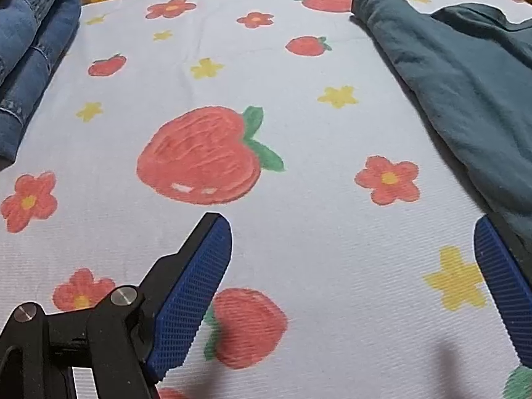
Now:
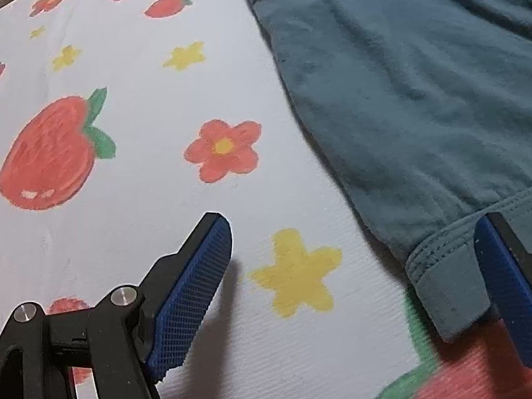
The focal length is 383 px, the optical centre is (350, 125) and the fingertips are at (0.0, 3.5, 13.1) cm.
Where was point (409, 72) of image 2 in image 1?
[529, 141]
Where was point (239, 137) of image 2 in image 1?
[401, 172]
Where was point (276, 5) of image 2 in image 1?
[427, 69]
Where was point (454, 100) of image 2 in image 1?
out of view
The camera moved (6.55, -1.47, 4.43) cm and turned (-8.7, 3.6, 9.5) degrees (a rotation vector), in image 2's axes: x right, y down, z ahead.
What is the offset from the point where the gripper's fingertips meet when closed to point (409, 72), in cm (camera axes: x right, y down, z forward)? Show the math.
Match in image 1: (529, 141)
Lens distortion: too large to triangulate
Depth: about 17.9 cm
Right of the camera = (x - centre x) * depth / focal length = (409 - 350) * 17.9 / 383 = 2.8 cm
Down from the camera = (y - centre y) * depth / focal length = (72 - 125) * 17.9 / 383 = -2.5 cm
From the fingertips = (right, down, depth) - fingertips = (2.8, -2.5, 17.9) - (0.0, 3.5, 13.1) = (2.8, -6.0, 4.8) cm
Between the fingers? no
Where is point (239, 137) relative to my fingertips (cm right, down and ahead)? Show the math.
Match in image 1: (401, 172)
Lens distortion: small
With the camera's turn undone = (401, 172) rotated by (8.7, -3.6, -9.5) degrees = (379, 107)
Disparity in x = 379 - 239 = 140 px
Pixels from centre = 379 - 350 = 29 px
Depth = (focal length * move right - pixels from centre * move ahead) / disparity = (383 * 6.55 - 29 * 4.43) / 140 = (2508.65 - 128.47) / 140 = 2380.18 / 140 = 17.0 cm
Right of the camera: about -5.1 cm
Down from the camera: about 0.6 cm
From the fingertips = (right, down, depth) - fingertips = (-5.1, 0.6, 17.0) - (0.0, 3.5, 13.1) = (-5.1, -2.9, 3.9) cm
Between the fingers? no
